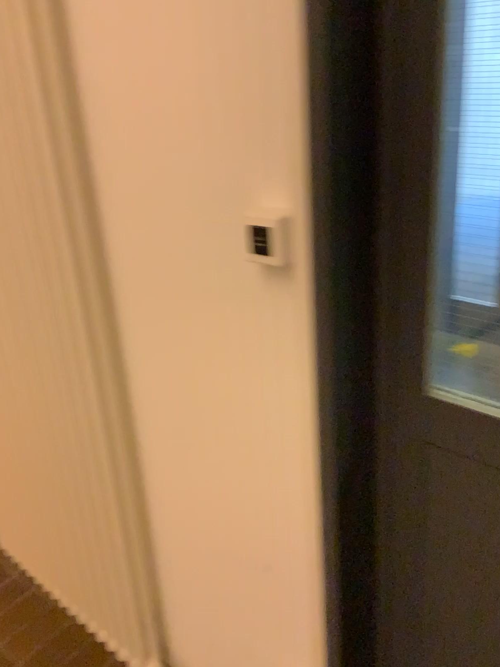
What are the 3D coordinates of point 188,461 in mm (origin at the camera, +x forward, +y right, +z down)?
(1316, -122, 254)

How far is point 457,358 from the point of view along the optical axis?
96 centimetres

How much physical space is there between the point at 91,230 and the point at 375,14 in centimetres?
63

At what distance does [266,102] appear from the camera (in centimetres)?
90

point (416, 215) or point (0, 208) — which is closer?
point (416, 215)

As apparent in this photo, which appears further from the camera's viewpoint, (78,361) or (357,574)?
(78,361)

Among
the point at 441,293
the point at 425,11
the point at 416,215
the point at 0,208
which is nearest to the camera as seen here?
the point at 425,11

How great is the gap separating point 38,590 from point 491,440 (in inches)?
65.2

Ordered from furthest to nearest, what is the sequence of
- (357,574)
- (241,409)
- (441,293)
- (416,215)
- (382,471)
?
(357,574)
(241,409)
(382,471)
(441,293)
(416,215)

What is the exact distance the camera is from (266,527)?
3.98ft

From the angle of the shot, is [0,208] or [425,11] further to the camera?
[0,208]

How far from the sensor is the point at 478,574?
1.05m

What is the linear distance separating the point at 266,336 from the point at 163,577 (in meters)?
0.82

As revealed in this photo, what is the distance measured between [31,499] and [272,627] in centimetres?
80

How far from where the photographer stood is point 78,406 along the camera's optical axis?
1428 millimetres

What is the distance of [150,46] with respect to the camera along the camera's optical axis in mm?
1006

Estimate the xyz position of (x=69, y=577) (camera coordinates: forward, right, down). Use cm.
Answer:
(178, -48, 65)

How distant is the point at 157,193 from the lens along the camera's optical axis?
1.10 meters

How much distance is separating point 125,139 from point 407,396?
61 centimetres

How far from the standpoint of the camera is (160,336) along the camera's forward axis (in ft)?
4.01

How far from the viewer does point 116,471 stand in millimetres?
1444

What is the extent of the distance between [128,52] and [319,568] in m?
0.91

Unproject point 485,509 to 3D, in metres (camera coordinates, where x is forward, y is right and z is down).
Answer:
(1.00, 0.35, 0.26)
